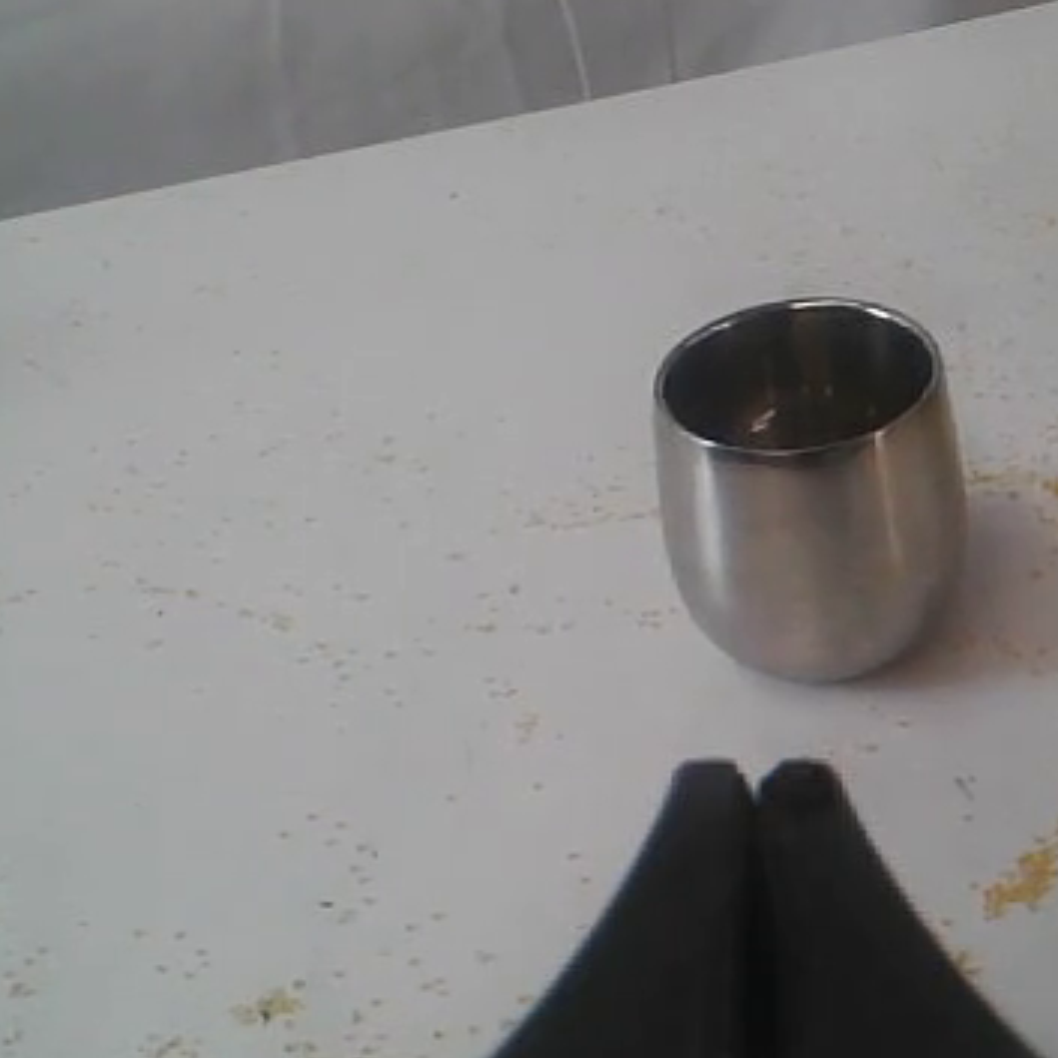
sensor-to-small steel cup located at (768,549) distance: 12.5 inches.
the small steel cup located at (768,549) span across: 2.7 inches.
